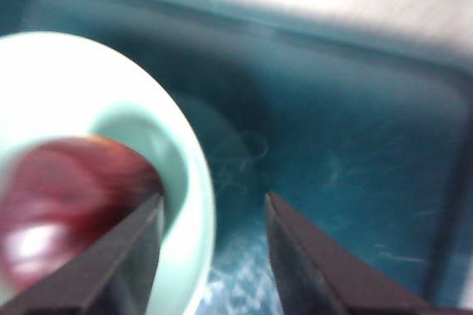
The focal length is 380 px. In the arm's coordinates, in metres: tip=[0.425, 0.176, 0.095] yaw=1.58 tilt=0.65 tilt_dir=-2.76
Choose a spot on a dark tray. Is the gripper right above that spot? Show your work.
Dark tray: pixel (327, 116)
Spot straight below the gripper: (218, 206)
Error right in the picture: about 0.039 m
Error up in the picture: about 0.041 m
Picture right, in the arm's axes = (cos(yaw), sin(yaw)) = (cos(1.58), sin(1.58)) = (-0.009, 1.000)
Picture up, in the arm's axes = (-sin(yaw), cos(yaw)) = (-1.000, -0.009)
Move = error right * picture right + error up * picture up = 0.039 * (-0.009, 1.000) + 0.041 * (-1.000, -0.009) = (-0.041, 0.039) m
Goal = tip + move = (0.425, 0.176) + (-0.041, 0.039) = (0.384, 0.215) m
Length of the move = sqrt((-0.041)^2 + 0.039^2) = 0.057 m
Lined up (within 0.02 m)? 0.057 >= 0.02, so no
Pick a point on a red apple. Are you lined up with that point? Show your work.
Red apple: pixel (73, 187)
Spot straight below the gripper: (218, 206)
Error right in the picture: about -0.050 m
Error up in the picture: about 0.005 m
Picture right, in the arm's axes = (cos(yaw), sin(yaw)) = (cos(1.58), sin(1.58)) = (-0.009, 1.000)
Picture up, in the arm's axes = (-sin(yaw), cos(yaw)) = (-1.000, -0.009)
Move = error right * picture right + error up * picture up = -0.050 * (-0.009, 1.000) + 0.005 * (-1.000, -0.009) = (-0.005, -0.050) m
Goal = tip + move = (0.425, 0.176) + (-0.005, -0.050) = (0.420, 0.126) m
Length of the move = sqrt((-0.005)^2 + (-0.050)^2) = 0.050 m
Lined up (within 0.02 m)? 0.050 >= 0.02, so no
